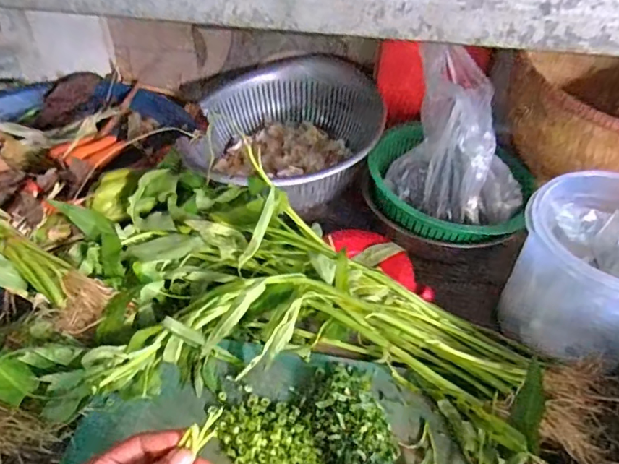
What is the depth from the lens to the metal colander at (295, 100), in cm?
73.9
